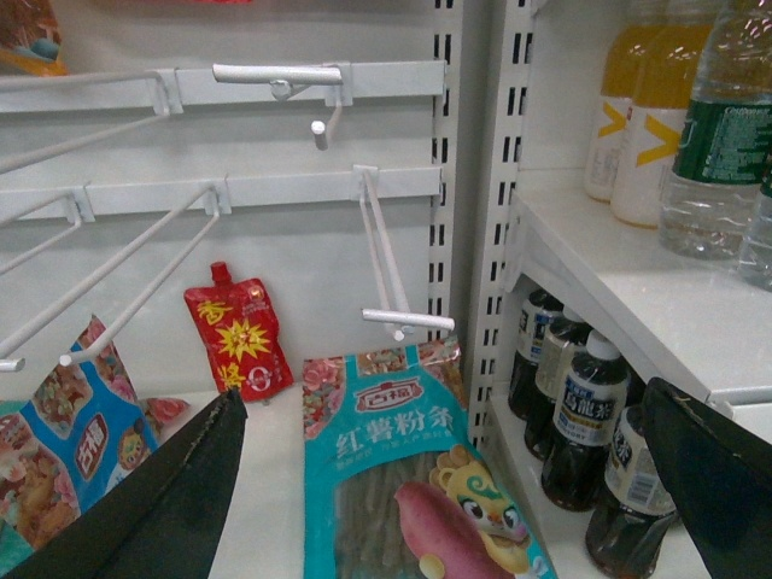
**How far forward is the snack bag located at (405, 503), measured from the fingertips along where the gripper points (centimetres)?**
Estimated 20 centimetres.

